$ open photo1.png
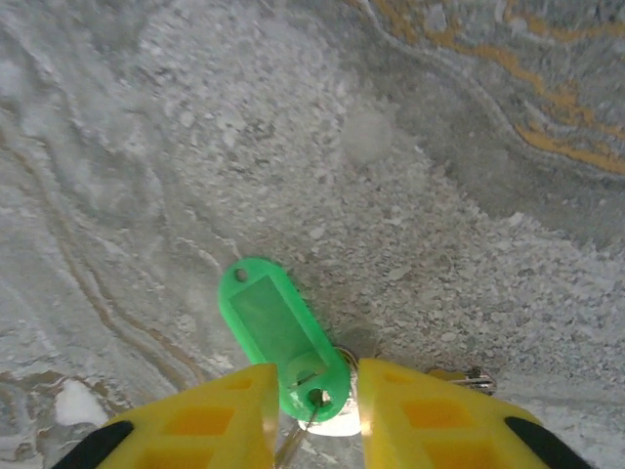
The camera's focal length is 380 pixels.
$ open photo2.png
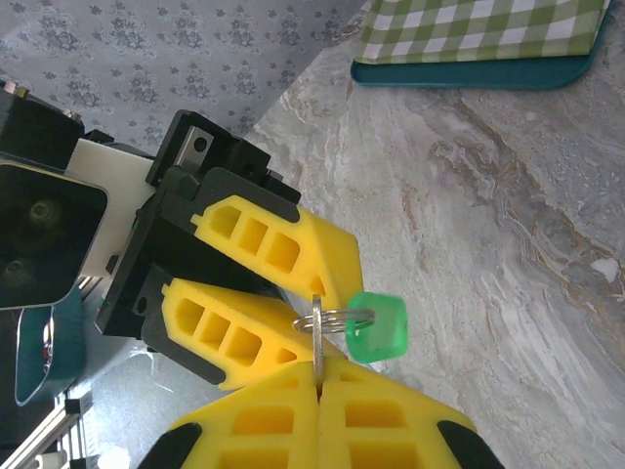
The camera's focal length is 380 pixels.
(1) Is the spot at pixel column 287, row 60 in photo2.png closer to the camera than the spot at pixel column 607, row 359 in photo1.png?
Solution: no
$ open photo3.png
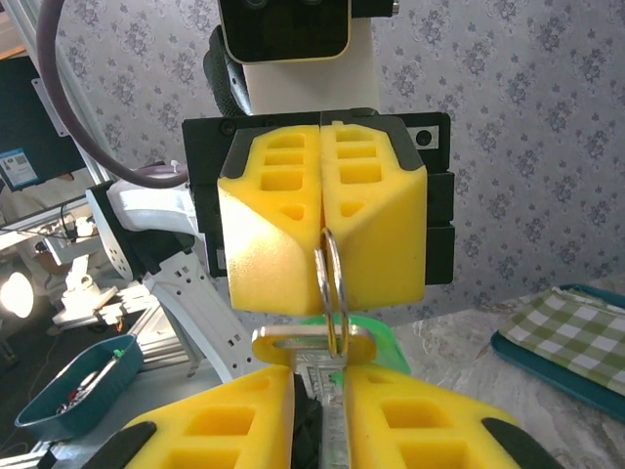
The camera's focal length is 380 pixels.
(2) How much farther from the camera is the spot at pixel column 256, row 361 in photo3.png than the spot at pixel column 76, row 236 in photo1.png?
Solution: 35.0 cm
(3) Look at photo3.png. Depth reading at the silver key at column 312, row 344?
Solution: 8.2 cm
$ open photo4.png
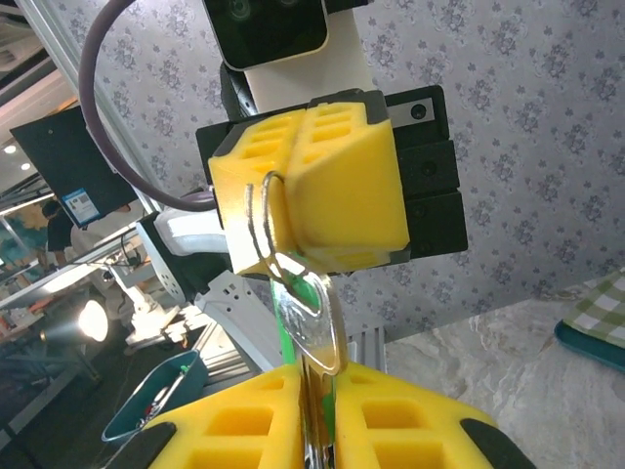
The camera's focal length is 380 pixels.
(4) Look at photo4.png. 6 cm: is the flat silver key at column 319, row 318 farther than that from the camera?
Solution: yes
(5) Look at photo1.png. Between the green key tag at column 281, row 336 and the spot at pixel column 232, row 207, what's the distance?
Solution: 3.7 cm
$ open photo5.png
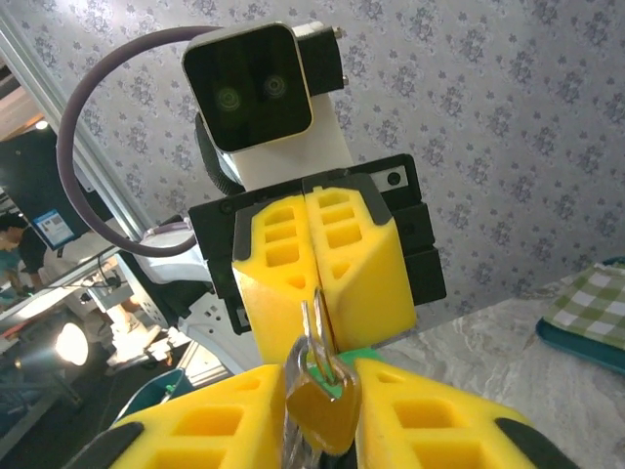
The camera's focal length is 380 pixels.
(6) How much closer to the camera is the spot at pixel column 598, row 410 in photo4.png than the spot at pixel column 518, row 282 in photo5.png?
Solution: 29.0 cm
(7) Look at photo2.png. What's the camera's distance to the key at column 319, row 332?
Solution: 8.4 cm
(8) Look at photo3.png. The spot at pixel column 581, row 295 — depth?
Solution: 63.1 cm
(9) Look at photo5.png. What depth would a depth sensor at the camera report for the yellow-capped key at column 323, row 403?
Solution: 8.2 cm
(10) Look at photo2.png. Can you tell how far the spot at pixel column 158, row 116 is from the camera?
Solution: 65.4 cm
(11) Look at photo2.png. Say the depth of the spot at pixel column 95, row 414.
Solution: 69.5 cm
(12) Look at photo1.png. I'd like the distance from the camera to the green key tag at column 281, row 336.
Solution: 10.3 cm
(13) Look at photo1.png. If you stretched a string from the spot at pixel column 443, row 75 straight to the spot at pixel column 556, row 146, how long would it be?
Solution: 2.9 cm
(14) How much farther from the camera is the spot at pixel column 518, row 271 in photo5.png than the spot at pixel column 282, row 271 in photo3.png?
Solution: 65.4 cm
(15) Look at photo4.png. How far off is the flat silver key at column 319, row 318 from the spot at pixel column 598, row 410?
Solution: 53.6 cm
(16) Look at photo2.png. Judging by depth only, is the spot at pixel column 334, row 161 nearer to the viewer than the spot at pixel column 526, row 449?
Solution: no
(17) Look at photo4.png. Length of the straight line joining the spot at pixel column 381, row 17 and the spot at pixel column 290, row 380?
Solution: 64.7 cm
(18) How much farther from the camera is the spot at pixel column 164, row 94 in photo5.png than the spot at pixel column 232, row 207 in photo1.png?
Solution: 55.6 cm
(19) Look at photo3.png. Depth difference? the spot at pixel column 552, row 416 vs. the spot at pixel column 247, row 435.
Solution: 40.9 cm
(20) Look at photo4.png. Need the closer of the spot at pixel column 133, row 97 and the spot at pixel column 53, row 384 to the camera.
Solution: the spot at pixel column 133, row 97
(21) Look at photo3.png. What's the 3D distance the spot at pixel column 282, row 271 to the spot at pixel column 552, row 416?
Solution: 54.2 cm
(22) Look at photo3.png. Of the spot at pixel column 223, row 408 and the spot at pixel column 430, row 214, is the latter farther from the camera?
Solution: yes
